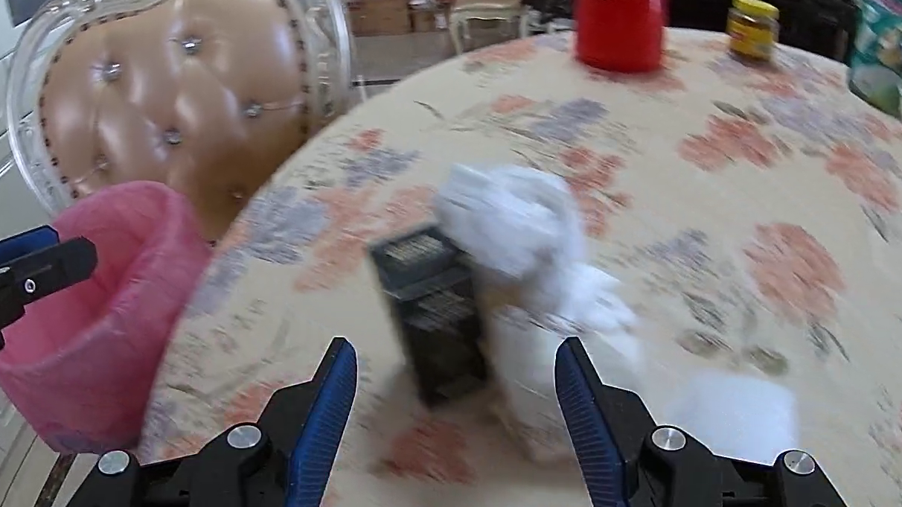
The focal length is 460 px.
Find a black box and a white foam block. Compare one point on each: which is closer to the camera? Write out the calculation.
Black box: at (436, 310), depth ~ 18.8 cm
White foam block: at (733, 408), depth ~ 14.4 cm
Depths: 14.4 < 18.8
Closer: white foam block
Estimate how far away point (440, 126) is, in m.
0.484
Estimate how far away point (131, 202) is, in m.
0.383
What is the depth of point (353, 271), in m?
0.317
